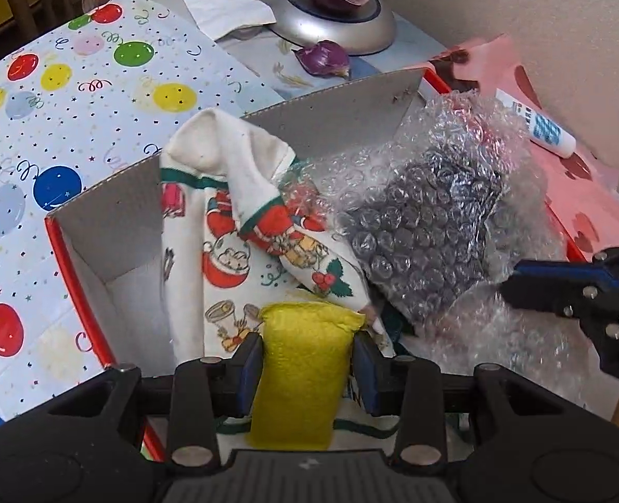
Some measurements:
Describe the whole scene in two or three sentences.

A black gripper holds a yellow, block-shaped item over an open box with red outer sides. Inside the box are a white cloth with Christmas designs and something dark wrapped in bubble wrap. Around it are a tablecloth printed with balloons, a piece of onion and a white tube.

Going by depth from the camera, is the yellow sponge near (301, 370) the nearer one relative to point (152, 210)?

Yes.

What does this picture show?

It shows a robot-style gripper at work over an open box of packed household items on a table.

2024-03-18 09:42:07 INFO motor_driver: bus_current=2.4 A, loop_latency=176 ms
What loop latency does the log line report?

176 ms

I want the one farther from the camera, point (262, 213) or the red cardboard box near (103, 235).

red cardboard box near (103, 235)

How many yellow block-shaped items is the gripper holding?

Just one

